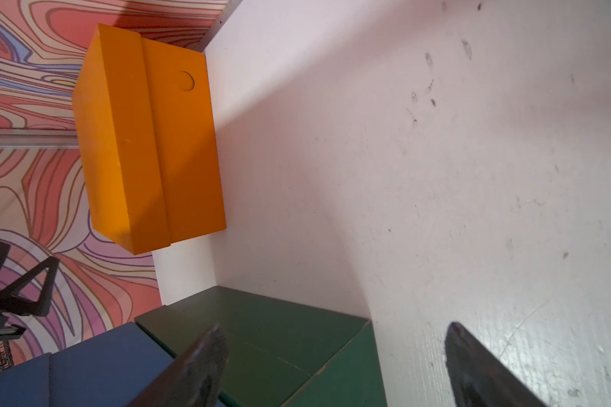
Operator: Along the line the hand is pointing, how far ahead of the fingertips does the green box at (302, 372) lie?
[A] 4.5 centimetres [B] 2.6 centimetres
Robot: A
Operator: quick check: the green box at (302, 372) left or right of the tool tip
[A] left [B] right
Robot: A
